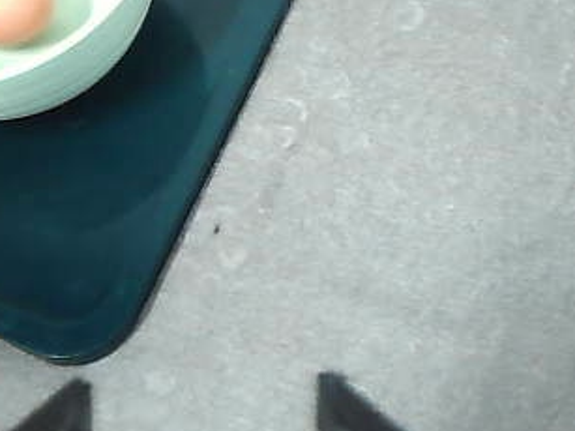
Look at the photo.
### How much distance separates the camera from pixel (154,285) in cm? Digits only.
30

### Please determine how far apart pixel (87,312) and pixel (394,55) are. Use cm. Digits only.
15

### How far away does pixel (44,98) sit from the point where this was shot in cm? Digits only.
28

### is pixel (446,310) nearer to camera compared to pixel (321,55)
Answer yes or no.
Yes.

